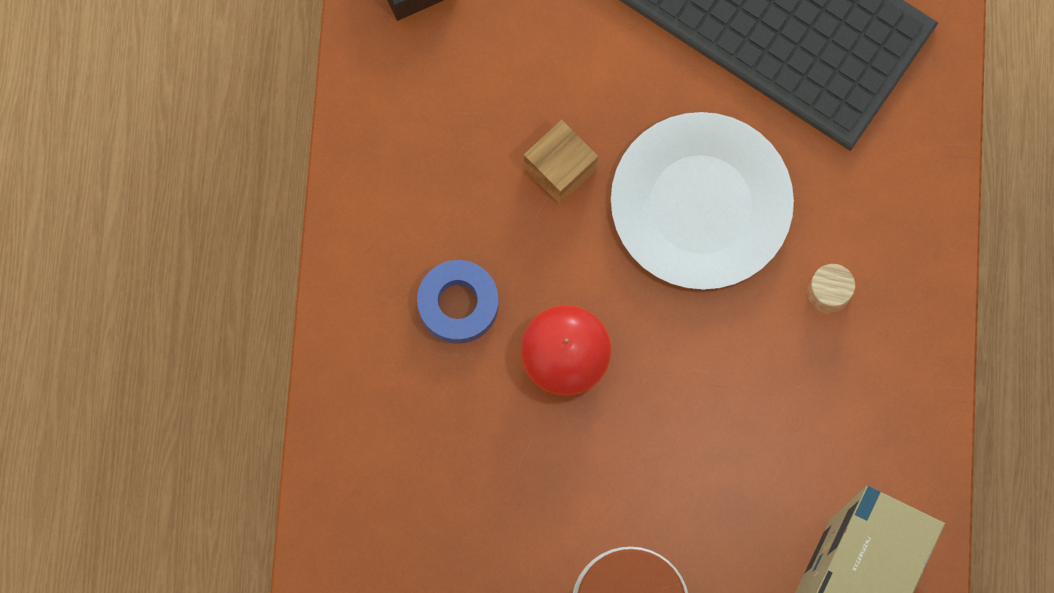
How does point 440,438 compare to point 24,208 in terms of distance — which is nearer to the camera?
point 440,438

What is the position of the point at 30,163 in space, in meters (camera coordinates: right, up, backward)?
(-0.554, 0.148, -2.584)

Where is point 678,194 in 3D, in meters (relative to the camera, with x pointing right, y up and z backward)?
(0.124, 0.083, -1.887)

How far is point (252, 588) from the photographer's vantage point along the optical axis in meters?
2.48

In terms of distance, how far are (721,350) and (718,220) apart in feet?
0.35

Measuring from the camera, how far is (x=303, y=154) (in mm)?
2585

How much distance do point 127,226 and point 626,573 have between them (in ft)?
3.40

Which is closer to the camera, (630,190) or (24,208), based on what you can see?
(630,190)

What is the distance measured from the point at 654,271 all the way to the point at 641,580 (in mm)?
274

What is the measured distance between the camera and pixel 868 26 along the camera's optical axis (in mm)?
1906

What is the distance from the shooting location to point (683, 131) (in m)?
1.89

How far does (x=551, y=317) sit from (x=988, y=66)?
97.4cm

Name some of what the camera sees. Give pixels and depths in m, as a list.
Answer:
- cylinder (831,288): 1.844 m

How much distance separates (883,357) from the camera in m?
1.86

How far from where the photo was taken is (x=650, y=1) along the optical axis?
1911mm

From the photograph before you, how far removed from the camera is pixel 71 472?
8.241 feet

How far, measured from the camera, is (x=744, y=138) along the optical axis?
6.185ft

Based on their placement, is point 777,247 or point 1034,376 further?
point 1034,376
